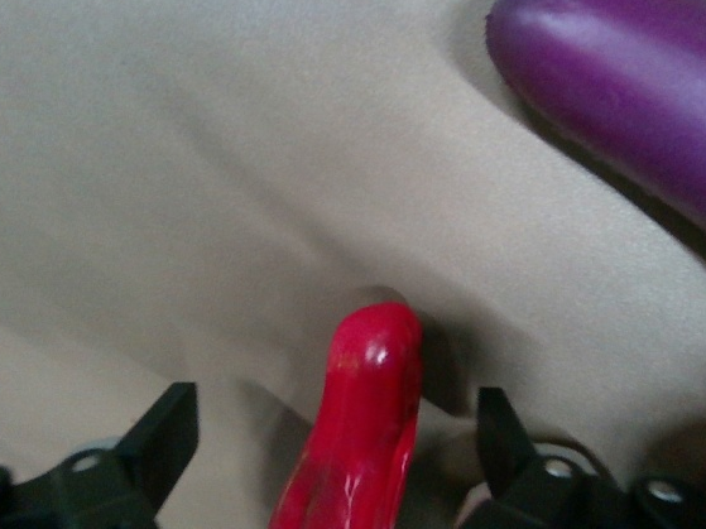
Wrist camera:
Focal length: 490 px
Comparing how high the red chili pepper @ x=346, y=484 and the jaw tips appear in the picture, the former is lower.
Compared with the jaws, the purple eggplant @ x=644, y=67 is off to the right.
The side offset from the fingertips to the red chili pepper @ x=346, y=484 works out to 0.5cm to the right.
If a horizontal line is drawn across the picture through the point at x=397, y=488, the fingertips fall above it.
